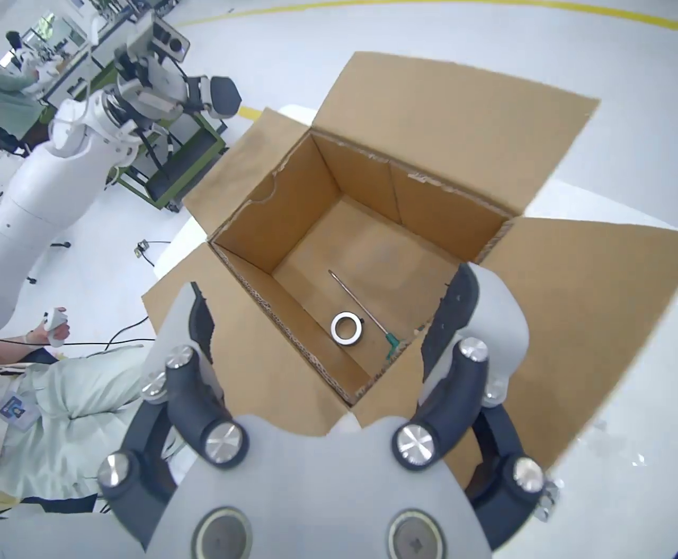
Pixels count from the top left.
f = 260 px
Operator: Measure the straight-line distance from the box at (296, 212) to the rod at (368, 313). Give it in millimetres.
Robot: That's roughly 213 mm.
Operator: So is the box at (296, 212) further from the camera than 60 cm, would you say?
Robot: Nope.
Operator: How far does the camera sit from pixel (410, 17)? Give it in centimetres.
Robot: It's about 164.0 cm away.
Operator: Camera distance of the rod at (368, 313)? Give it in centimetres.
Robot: Its depth is about 39.7 cm.
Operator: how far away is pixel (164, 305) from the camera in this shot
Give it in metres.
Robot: Roughly 0.328 m from the viewpoint.
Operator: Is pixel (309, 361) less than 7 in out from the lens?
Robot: Nope.
